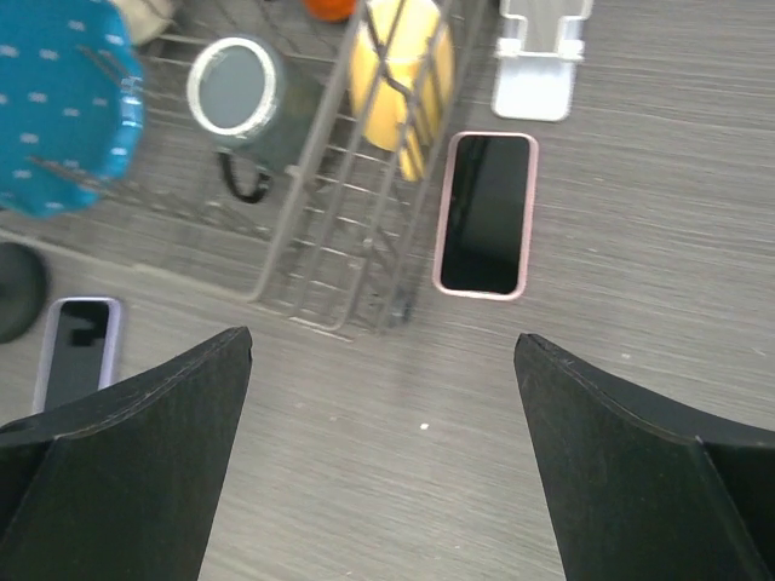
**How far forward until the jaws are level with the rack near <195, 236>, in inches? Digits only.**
10.5

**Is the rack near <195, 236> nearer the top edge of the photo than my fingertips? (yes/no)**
yes

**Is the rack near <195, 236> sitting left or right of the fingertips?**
left

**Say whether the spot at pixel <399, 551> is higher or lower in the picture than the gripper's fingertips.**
lower

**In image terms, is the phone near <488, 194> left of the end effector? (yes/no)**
no

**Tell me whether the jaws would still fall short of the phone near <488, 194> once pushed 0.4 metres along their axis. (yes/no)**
no

